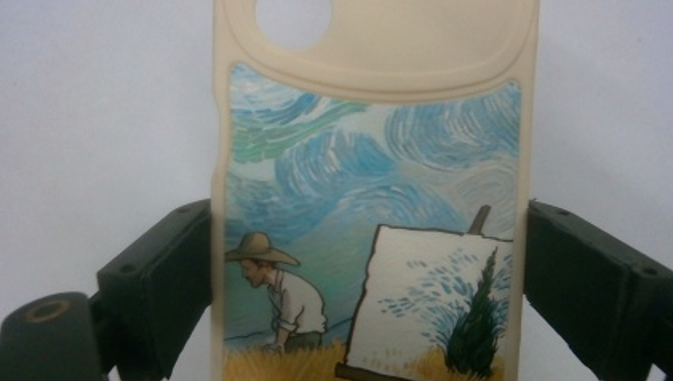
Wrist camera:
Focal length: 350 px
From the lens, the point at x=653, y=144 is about 152 millimetres away.
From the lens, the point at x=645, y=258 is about 63 millimetres away.
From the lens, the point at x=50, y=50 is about 175 millimetres away.
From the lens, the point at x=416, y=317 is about 74 millimetres away.
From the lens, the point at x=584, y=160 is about 151 millimetres away.
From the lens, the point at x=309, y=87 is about 72 millimetres away.
